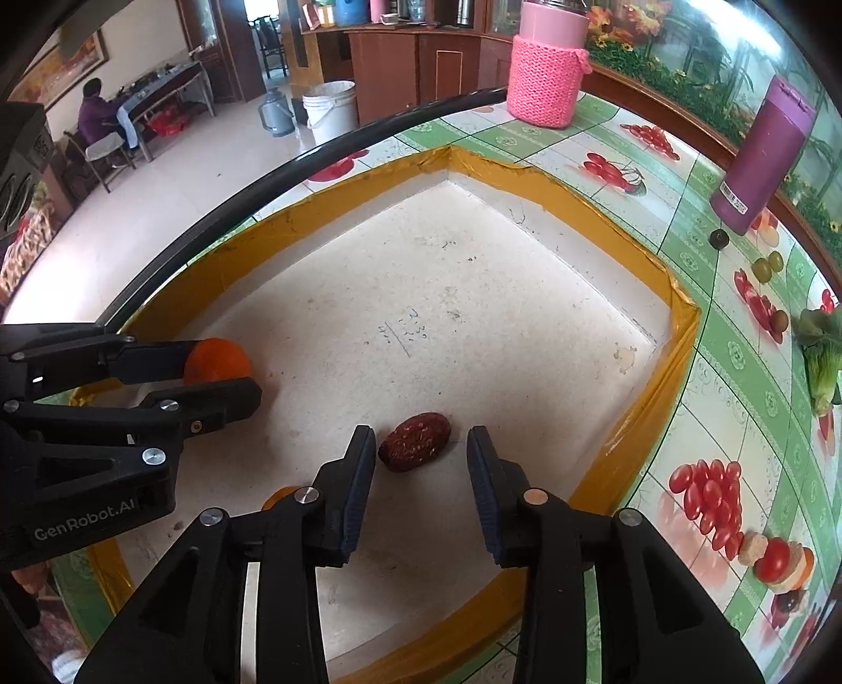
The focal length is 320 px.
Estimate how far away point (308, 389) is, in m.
0.143
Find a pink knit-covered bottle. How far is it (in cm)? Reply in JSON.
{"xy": [551, 89], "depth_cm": 22.2}
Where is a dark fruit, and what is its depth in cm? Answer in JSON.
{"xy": [422, 435], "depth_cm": 12.0}
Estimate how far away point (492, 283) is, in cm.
16.8
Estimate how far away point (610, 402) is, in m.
0.137
